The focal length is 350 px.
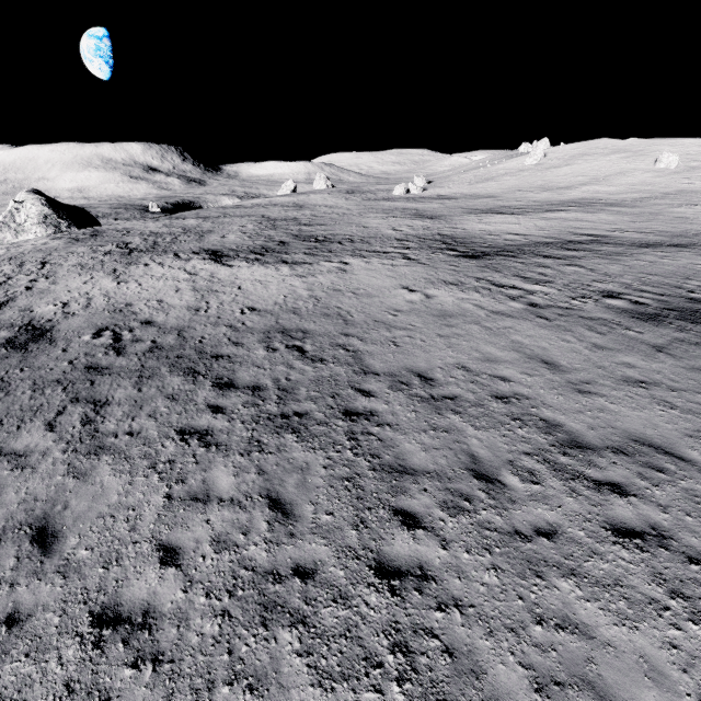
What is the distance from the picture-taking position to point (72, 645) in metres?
4.75

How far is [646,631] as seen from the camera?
469cm

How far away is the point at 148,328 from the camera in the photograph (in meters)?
14.9

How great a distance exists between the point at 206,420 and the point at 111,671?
205 inches

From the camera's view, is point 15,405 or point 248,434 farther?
point 15,405

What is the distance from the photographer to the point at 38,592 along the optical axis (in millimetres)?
5387

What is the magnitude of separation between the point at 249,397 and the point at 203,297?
34.8 feet

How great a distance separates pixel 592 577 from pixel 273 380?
27.9ft

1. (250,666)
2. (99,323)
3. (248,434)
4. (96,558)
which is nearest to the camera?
(250,666)

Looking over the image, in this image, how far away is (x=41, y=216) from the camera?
44.1m

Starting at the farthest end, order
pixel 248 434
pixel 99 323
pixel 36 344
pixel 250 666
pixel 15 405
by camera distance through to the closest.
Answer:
pixel 99 323
pixel 36 344
pixel 15 405
pixel 248 434
pixel 250 666

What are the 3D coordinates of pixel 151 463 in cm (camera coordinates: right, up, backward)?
(-439, -250, -774)

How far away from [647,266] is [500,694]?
25.2 metres

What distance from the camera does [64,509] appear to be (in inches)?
265

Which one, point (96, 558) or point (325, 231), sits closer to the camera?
point (96, 558)

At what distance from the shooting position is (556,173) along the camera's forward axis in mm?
65812

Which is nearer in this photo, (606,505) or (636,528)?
(636,528)

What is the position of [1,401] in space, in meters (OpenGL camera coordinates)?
(-10.10, -1.47, -10.15)

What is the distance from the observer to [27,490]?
23.6 ft

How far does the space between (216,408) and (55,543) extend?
416cm

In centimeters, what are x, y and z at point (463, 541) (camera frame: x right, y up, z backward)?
(191, -322, -590)

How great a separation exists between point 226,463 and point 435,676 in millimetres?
5270

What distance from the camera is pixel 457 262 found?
77.7 feet
